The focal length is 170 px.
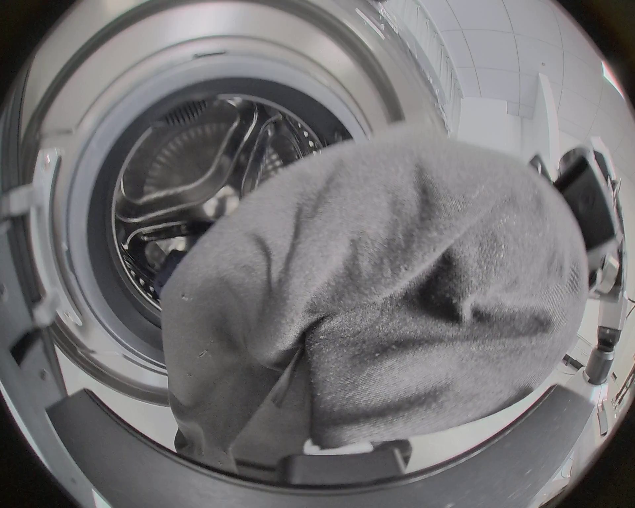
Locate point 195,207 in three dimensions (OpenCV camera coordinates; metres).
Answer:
(-0.258, -0.098, 0.311)

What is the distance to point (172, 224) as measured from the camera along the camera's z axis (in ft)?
0.99

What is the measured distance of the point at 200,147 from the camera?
10.99 inches

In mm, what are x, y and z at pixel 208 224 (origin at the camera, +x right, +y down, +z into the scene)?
(-242, -65, 343)

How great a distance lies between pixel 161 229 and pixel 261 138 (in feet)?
1.00

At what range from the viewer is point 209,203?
1.057 ft

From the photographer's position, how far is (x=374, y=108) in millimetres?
149

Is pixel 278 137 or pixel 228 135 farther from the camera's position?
pixel 278 137

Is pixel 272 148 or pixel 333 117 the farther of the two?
pixel 272 148

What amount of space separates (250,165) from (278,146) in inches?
4.14

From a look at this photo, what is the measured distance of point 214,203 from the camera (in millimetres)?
329

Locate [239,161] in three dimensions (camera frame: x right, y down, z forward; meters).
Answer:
(-0.167, -0.199, 0.326)

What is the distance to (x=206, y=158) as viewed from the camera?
0.953ft

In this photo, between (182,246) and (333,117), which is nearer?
(333,117)

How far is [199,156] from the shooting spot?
283 mm

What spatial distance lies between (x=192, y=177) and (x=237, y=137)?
0.420ft

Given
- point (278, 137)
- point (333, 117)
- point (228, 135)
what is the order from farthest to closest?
point (278, 137)
point (228, 135)
point (333, 117)

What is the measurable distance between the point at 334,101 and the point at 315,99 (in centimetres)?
1.9

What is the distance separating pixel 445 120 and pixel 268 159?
0.39 metres

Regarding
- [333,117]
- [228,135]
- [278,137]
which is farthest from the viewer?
[278,137]

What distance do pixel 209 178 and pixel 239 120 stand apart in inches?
5.74

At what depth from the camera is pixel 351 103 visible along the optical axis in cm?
13.4

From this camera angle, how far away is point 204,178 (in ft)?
0.98
